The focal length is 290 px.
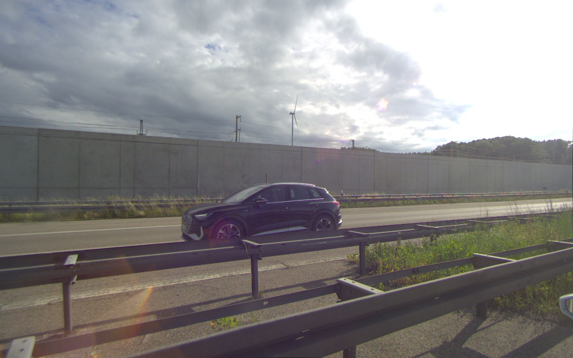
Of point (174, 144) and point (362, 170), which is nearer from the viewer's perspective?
point (174, 144)

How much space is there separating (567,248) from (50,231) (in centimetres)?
1258

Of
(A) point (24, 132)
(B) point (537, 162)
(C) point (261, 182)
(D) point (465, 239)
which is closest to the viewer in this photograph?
(D) point (465, 239)

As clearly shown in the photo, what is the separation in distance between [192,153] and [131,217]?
10024mm

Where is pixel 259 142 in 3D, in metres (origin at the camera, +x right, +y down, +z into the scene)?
(-2.64, -3.36, 26.69)

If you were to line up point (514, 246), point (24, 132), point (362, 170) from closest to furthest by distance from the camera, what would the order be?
1. point (514, 246)
2. point (24, 132)
3. point (362, 170)

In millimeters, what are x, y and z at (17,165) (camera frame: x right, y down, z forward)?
(-16852, -939, 18280)

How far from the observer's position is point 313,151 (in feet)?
97.5

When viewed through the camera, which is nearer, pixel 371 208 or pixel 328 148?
pixel 371 208

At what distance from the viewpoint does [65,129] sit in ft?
63.9

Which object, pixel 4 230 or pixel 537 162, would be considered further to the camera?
pixel 537 162

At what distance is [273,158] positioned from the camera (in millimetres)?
27407

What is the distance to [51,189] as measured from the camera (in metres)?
19.1

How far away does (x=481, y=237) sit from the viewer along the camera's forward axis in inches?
207

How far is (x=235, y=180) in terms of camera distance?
25556 mm

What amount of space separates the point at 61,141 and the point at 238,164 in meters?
12.4

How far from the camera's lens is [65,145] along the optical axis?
63.8ft

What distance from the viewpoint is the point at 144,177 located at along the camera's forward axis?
863 inches

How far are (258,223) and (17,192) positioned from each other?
18882 mm

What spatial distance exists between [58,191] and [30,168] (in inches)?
77.3

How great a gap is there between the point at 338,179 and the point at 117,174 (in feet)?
66.9

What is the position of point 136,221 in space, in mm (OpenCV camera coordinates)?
(-6373, 1636, 12299)

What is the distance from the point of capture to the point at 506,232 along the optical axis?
18.8 ft
